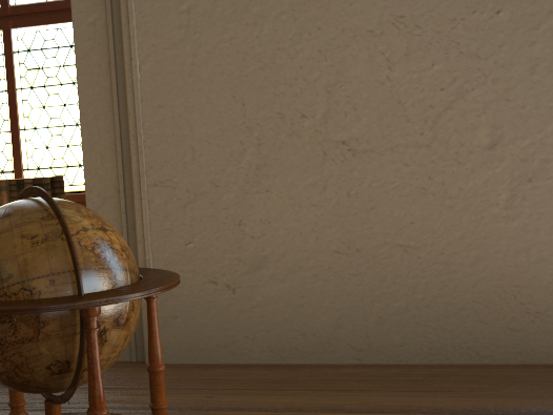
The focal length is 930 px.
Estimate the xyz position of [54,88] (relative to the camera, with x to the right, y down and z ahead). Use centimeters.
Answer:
(-191, -103, 794)

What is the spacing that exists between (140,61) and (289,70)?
1100 millimetres

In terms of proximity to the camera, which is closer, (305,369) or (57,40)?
(305,369)

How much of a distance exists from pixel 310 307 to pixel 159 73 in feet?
6.59

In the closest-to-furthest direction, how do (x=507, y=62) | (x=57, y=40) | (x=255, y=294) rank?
(x=507, y=62), (x=255, y=294), (x=57, y=40)

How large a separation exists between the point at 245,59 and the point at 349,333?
6.78ft

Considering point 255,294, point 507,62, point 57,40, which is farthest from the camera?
point 57,40

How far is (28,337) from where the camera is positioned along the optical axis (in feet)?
12.5

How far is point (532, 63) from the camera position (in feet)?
20.6

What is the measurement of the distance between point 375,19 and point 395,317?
80.4 inches

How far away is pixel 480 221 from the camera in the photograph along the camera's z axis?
6391mm

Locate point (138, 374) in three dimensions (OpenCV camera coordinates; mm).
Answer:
(-988, 1196, 6573)

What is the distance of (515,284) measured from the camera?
6379 mm

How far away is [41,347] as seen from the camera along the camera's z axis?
3843 millimetres

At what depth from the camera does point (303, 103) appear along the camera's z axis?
21.5 feet

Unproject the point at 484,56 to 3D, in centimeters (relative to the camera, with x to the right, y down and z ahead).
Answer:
(135, -99, 632)

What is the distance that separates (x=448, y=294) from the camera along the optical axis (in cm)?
647

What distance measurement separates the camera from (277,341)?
6.72 meters

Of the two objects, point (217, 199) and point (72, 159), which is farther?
point (72, 159)

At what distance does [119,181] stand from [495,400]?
312 centimetres

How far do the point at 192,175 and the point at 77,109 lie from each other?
5.64 ft

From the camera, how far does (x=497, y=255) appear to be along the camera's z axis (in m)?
6.39
